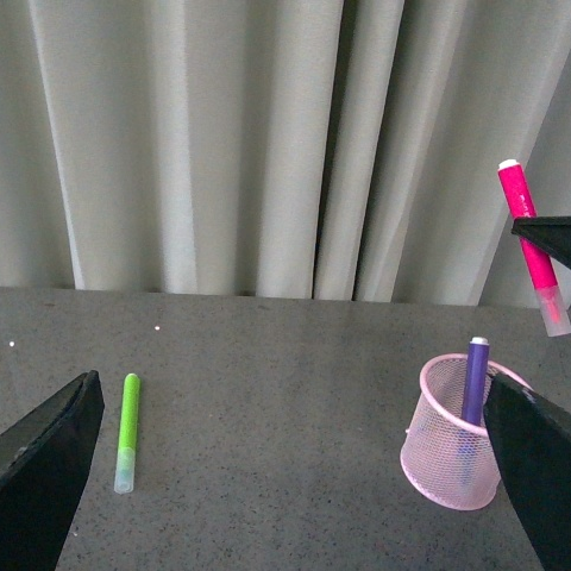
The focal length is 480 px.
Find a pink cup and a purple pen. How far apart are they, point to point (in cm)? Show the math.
Pink cup: pixel (452, 434), depth ≈ 35.3 cm
Purple pen: pixel (476, 378), depth ≈ 38.5 cm
Gap across the image ≈ 4.9 cm
Depth gap = 38.5 − 35.3 = 3.2 cm
Distance = √(gap across the image² + depth gap²) = √(4.9² + 3.2²) = 5.9 cm
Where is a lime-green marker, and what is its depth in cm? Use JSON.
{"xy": [126, 430], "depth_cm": 43.1}
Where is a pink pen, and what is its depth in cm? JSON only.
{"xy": [531, 249], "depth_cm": 30.1}
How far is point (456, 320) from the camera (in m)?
0.641
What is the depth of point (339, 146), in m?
0.556
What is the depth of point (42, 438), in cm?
7.6
